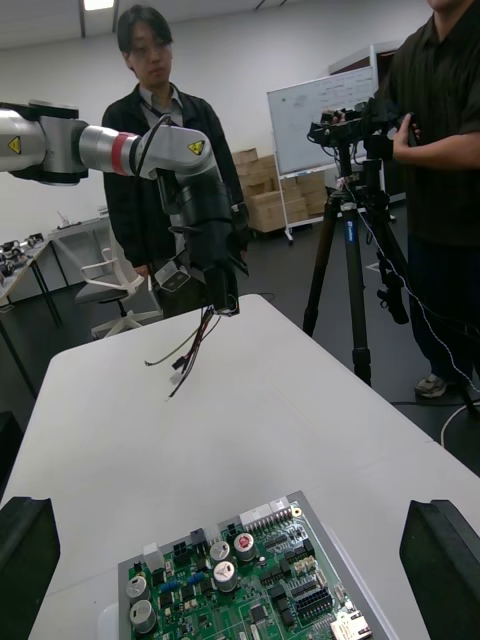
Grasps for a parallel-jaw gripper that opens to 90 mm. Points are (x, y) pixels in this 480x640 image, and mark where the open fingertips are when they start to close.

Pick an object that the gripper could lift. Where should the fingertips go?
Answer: [[201, 580], [270, 549]]

